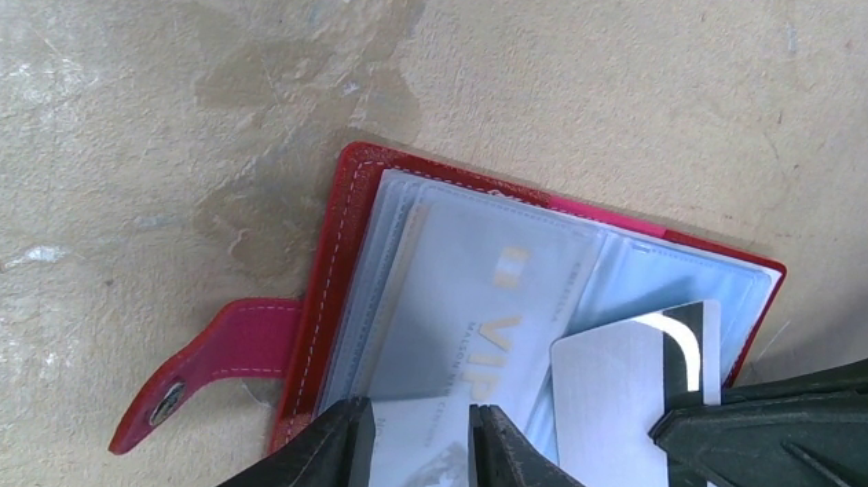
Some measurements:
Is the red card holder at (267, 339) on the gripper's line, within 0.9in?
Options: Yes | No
No
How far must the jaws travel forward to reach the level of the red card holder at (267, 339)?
0.5in
